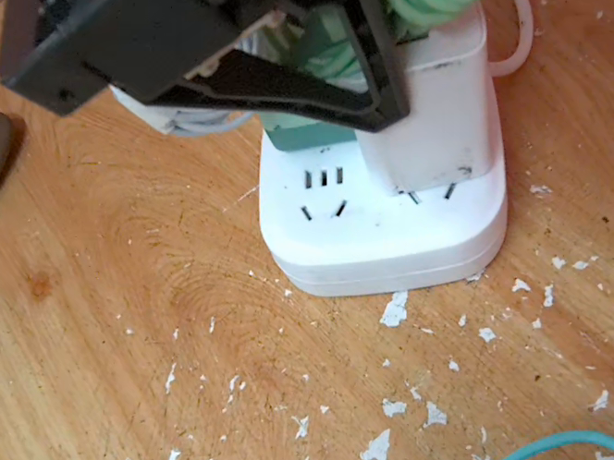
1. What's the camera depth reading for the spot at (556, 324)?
about 22.4 cm
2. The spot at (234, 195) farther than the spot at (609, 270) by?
about 7.4 cm
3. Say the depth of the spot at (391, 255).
about 22.5 cm
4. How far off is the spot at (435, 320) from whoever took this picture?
about 24.0 cm
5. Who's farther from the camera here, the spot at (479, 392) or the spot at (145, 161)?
the spot at (145, 161)
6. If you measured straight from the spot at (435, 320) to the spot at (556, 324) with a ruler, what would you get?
about 4.6 cm
